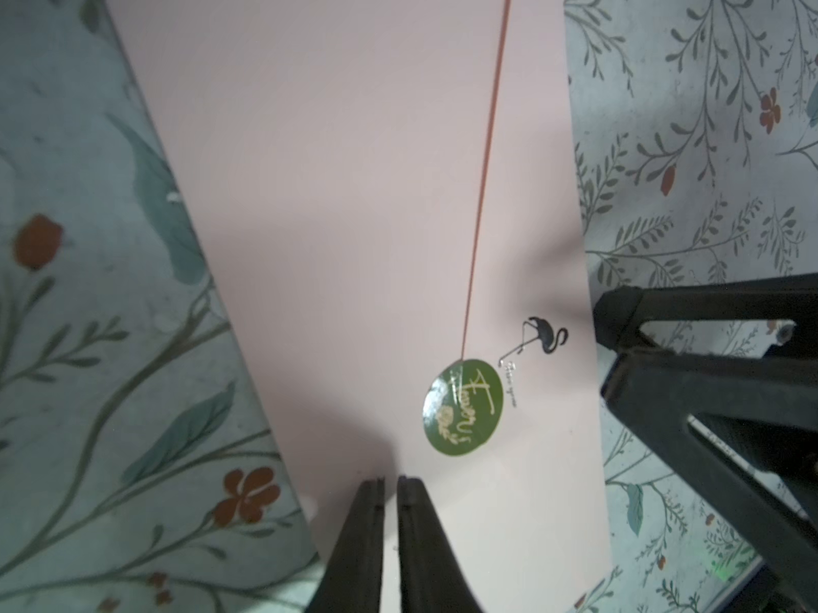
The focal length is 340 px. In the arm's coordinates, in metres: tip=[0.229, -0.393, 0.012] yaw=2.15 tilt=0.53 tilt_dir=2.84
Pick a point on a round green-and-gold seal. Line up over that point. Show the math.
Round green-and-gold seal: pixel (464, 406)
Going straight down, the gripper lands at: (398, 494)
Offset right in the picture ≈ 0.020 m
Offset up in the picture ≈ 0.022 m
Picture right, in the arm's axes = (cos(yaw), sin(yaw)) = (cos(2.15), sin(2.15)) = (-0.547, 0.837)
Picture up, in the arm's axes = (-sin(yaw), cos(yaw)) = (-0.837, -0.547)
Move = offset right * picture right + offset up * picture up = 0.020 * (-0.547, 0.837) + 0.022 * (-0.837, -0.547) = (-0.029, 0.005) m
Target = tip + move = (0.229, -0.393) + (-0.029, 0.005) = (0.200, -0.388) m
Distance to move = sqrt((-0.029)^2 + 0.005^2) = 0.029 m
Lined up before moving (within 0.02 m)? 0.029 >= 0.02, so no
